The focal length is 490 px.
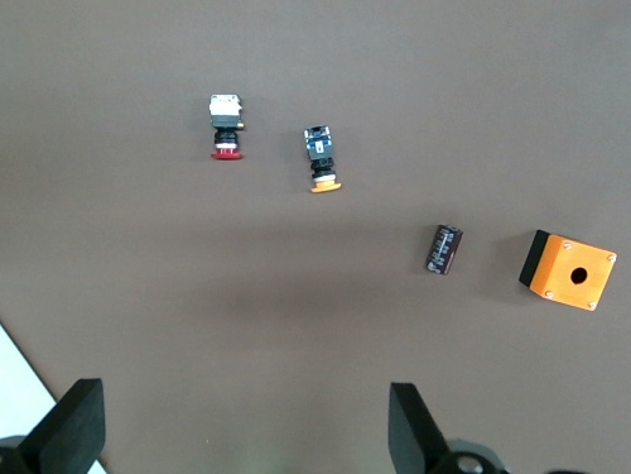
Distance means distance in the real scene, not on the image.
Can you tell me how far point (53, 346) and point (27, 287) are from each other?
0.305 feet

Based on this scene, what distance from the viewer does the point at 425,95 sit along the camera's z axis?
62.5cm

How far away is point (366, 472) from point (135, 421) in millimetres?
351

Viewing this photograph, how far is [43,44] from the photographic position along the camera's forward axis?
1.903ft

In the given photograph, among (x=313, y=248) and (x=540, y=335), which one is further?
(x=540, y=335)

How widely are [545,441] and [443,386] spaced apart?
0.182 meters

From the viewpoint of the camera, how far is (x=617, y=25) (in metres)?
0.620

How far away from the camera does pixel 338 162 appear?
63.8 centimetres

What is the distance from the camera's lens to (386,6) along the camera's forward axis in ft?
1.958

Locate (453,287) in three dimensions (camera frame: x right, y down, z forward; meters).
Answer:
(0.189, 0.069, 0.687)

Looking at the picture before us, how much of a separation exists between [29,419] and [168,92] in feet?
1.528

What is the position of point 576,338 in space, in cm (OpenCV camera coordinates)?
(36.6, 14.2, 71.6)

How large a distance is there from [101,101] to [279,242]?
29.3 cm

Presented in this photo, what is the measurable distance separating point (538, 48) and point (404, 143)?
0.663 feet

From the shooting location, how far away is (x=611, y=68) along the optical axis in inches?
24.87

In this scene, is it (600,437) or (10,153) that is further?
(600,437)

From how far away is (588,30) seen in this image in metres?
0.619

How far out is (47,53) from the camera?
0.583 metres

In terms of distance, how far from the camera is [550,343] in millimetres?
715

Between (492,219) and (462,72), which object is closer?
(462,72)

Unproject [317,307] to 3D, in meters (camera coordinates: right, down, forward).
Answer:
(0.002, 0.097, 0.682)
